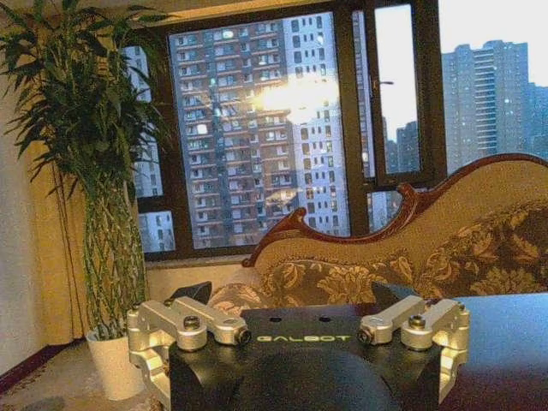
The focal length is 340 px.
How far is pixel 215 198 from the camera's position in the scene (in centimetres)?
235.7

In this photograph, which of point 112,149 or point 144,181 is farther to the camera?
point 144,181

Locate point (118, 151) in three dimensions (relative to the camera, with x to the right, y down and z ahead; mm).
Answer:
(-714, -265, 1537)

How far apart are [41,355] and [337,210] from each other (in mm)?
1985

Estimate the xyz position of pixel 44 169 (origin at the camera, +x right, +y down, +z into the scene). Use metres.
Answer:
(-1.307, -0.223, 1.905)

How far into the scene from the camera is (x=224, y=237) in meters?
2.39

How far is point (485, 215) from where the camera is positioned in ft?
4.83

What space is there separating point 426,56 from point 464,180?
39.77 inches

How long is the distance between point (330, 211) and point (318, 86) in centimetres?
83.8

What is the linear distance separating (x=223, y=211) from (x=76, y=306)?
106.3cm

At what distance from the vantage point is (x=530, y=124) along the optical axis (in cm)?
218.7

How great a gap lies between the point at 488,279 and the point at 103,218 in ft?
5.44

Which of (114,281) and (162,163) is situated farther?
(162,163)

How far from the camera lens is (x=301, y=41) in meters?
2.20

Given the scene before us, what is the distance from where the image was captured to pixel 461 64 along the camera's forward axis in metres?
2.16

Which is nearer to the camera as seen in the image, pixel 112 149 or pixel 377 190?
pixel 112 149

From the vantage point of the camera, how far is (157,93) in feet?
7.42

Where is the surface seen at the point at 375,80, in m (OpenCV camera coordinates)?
(0.614, -0.797, 2.083)

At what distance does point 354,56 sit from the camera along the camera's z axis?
2194 millimetres

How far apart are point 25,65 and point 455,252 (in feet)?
6.38

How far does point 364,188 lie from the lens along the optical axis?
229.6 centimetres
